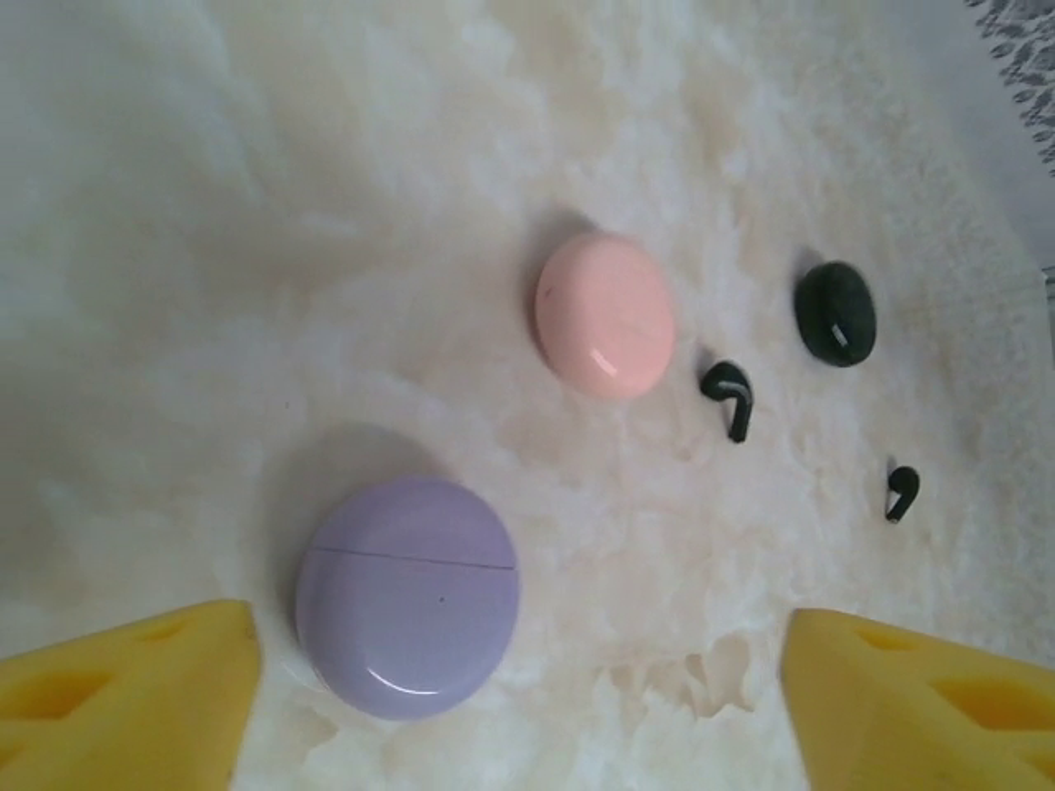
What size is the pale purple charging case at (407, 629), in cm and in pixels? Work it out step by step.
Actual size ≈ 4.7 cm
Edges: (407, 478), (407, 719)
Apparent size = 719 − 478 = 241 px
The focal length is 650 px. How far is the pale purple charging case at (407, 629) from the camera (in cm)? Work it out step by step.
Depth = focal length × actual size / apparent size = 650 × 4.7 / 241 = 12.7 cm
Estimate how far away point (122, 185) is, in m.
0.121
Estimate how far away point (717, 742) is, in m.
0.216
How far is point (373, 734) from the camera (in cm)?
13.9
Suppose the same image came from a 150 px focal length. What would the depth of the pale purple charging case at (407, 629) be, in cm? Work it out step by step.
Depth = focal length × actual size / apparent size = 150 × 4.7 / 241 = 2.9 cm
